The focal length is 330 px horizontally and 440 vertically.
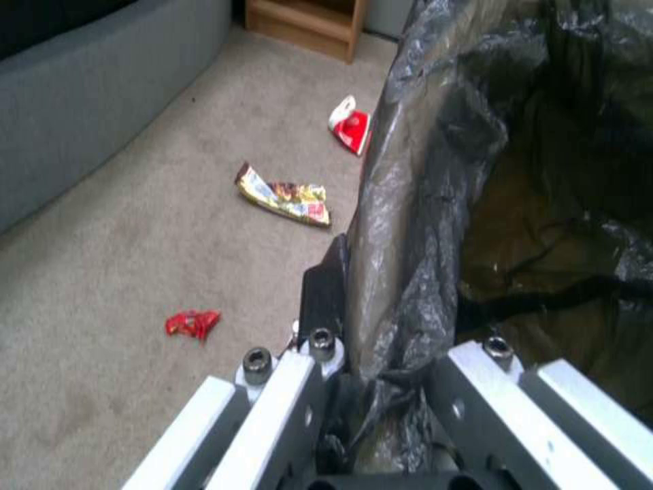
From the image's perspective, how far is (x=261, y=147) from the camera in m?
0.780

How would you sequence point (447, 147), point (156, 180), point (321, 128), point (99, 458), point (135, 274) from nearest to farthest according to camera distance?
point (447, 147) < point (99, 458) < point (135, 274) < point (156, 180) < point (321, 128)

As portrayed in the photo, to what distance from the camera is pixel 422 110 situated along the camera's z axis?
0.127 meters

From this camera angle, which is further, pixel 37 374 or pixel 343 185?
pixel 343 185

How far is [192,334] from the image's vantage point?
48.2 centimetres

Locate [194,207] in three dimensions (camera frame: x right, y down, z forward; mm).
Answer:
(-243, -64, 627)

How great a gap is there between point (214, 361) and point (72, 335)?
0.183m

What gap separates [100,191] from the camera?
1.954 ft

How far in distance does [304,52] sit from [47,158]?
81.7 centimetres

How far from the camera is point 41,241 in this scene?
0.509 m

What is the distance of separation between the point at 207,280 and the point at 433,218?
1.568ft

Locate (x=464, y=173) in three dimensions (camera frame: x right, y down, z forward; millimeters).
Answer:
(56, -24, 134)

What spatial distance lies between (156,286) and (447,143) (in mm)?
493

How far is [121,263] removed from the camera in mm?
519

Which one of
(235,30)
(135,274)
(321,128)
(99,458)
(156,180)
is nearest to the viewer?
(99,458)

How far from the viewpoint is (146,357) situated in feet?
1.466

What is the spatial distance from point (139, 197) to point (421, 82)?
608 mm

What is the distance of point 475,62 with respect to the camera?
13.1 centimetres

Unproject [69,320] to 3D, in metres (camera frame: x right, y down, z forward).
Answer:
(-0.344, 0.068, 0.448)

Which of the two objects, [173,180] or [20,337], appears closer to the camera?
[20,337]

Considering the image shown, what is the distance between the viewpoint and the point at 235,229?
0.618 meters

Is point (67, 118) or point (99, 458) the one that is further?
point (67, 118)
